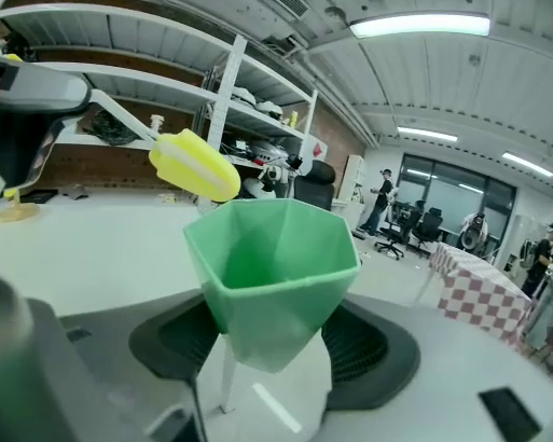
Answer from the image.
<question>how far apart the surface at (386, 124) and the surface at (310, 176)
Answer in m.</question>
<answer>The distance is about 3.67 m.</answer>
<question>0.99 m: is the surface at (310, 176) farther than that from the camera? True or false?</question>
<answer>true</answer>
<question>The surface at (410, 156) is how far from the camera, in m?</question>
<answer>Depth: 3.81 m.</answer>
